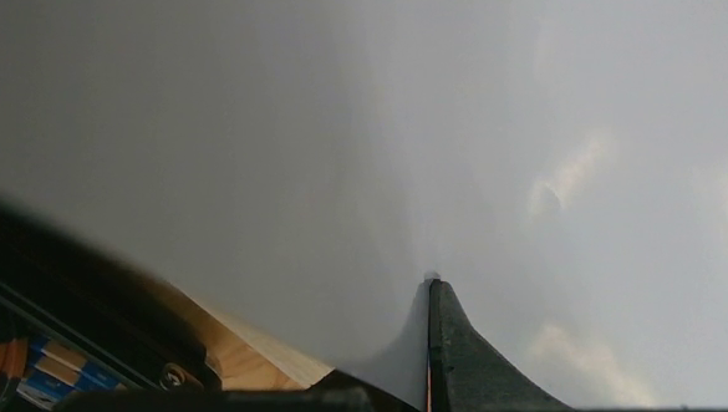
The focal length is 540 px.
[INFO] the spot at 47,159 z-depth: 14.7 cm.
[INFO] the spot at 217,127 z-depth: 14.6 cm.
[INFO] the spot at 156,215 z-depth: 15.7 cm.
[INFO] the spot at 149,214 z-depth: 15.6 cm.
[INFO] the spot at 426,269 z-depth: 17.3 cm.
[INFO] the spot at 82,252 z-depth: 16.0 cm.
